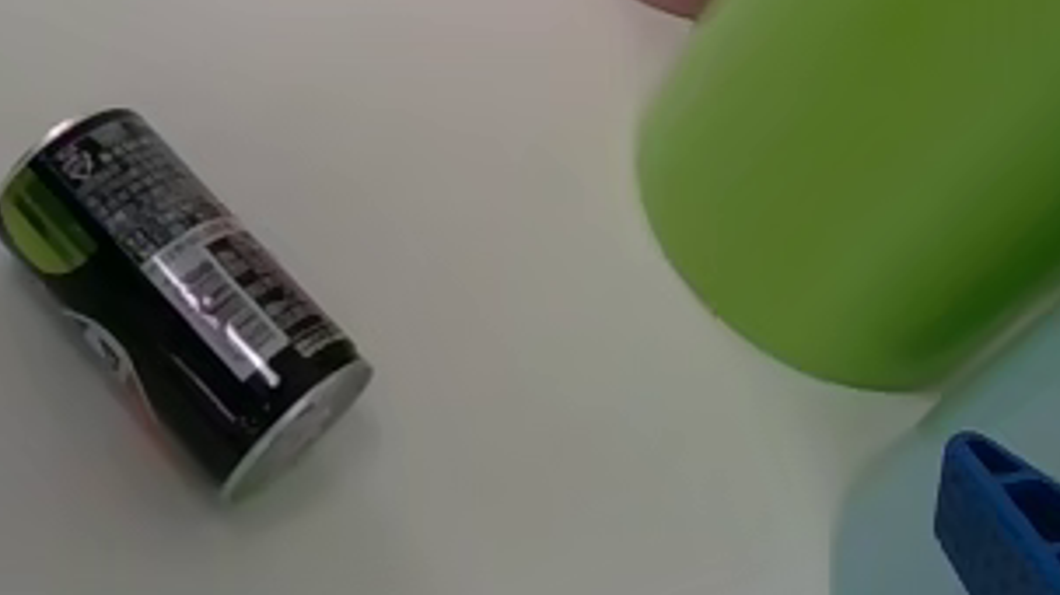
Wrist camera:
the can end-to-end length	0.109 m
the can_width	0.050 m
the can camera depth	0.354 m
